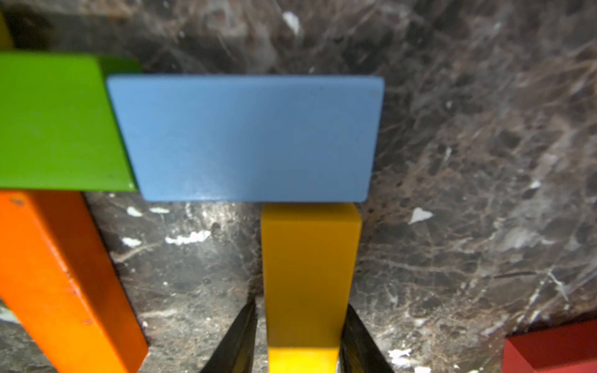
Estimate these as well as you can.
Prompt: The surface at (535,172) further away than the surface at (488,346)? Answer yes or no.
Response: No

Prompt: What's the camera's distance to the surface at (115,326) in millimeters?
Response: About 84mm

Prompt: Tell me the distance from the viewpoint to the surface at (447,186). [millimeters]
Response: About 72mm

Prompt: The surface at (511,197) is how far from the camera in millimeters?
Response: About 74mm

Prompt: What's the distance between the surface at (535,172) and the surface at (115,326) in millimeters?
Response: About 164mm

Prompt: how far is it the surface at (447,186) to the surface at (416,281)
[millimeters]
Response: About 42mm

